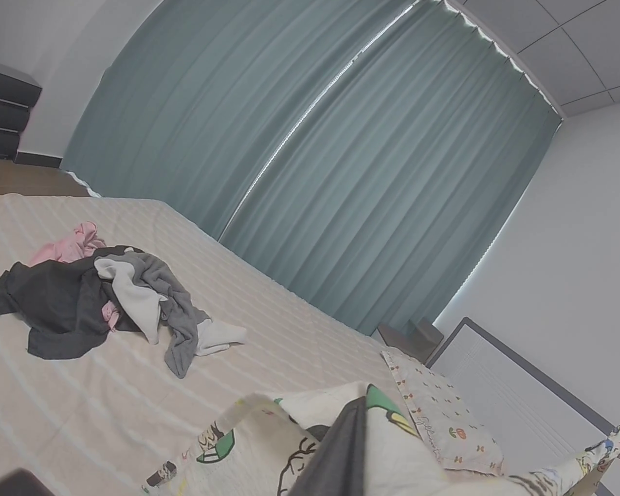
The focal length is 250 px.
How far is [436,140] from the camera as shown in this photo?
1553mm

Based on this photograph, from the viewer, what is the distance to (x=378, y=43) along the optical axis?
4.866ft

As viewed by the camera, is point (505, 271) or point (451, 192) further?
point (451, 192)

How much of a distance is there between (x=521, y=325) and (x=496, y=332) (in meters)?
0.158

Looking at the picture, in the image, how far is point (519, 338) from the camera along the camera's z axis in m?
0.926

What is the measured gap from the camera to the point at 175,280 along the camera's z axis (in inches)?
24.61

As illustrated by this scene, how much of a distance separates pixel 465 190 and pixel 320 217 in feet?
3.499

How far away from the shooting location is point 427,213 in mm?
1630

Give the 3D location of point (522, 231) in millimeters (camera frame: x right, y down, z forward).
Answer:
(1438, -147, 1343)

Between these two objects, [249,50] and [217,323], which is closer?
[217,323]

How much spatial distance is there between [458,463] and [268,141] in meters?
1.905

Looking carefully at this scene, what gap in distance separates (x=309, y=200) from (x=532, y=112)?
6.615ft

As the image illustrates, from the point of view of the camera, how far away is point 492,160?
1540mm

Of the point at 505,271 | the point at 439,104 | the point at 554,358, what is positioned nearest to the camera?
the point at 554,358

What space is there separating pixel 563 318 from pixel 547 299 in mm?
163

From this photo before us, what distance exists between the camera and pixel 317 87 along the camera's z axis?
1.553 meters

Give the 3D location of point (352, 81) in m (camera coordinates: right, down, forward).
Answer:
(0.238, -1.135, 1.534)

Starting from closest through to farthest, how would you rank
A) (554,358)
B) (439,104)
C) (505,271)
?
(554,358) < (505,271) < (439,104)

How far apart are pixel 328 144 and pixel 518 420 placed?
1.832 metres

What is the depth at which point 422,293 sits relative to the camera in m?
1.716

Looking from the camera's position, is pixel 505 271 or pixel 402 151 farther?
pixel 402 151

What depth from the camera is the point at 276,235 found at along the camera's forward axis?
169.5cm

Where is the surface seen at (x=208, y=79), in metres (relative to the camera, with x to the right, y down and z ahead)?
(-0.753, -1.165, 1.584)
